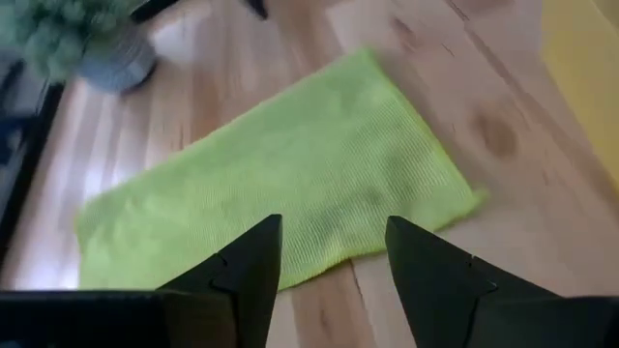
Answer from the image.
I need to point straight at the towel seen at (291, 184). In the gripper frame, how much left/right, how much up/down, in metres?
Left by 0.025 m, then down by 0.027 m.
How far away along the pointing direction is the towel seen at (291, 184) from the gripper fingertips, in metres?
0.115 m.
